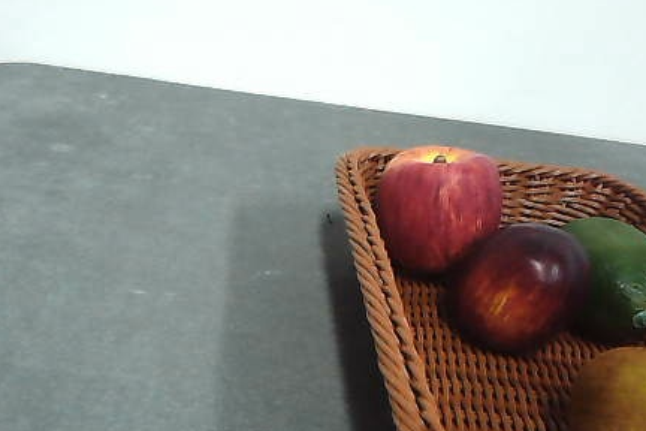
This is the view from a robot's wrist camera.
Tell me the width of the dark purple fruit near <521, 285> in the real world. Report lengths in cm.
6.7 cm

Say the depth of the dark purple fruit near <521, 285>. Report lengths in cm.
31.7 cm

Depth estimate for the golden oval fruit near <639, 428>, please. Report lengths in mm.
246 mm

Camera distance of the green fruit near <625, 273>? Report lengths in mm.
337 mm

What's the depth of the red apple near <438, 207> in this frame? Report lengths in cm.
36.1 cm

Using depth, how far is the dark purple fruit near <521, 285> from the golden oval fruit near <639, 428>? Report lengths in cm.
8.9 cm

